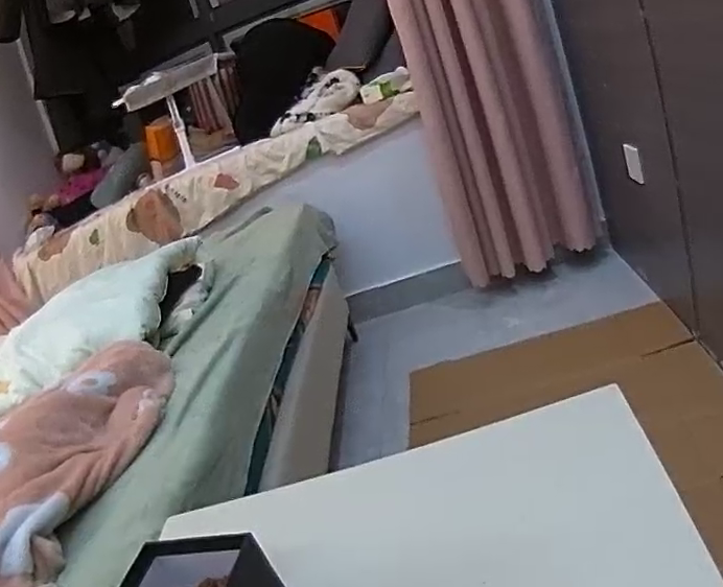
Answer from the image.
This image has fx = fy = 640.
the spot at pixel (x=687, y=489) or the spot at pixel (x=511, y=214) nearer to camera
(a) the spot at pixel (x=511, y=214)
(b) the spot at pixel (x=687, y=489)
(b) the spot at pixel (x=687, y=489)
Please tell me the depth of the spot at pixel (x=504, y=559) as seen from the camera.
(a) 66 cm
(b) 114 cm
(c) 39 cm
(c) 39 cm
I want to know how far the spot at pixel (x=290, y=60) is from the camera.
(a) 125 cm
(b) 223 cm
(b) 223 cm
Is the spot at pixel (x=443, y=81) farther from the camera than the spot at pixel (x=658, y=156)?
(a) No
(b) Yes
(b) Yes
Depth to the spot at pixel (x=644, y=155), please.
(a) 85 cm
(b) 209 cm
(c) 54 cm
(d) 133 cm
(d) 133 cm
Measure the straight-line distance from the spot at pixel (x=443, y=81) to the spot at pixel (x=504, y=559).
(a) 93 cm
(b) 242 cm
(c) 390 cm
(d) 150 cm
(d) 150 cm
